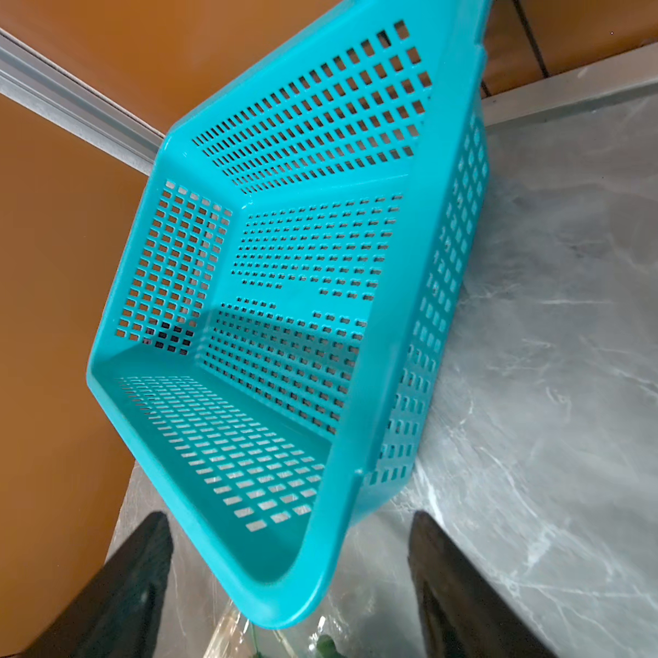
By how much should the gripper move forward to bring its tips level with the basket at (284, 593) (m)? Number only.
0.010
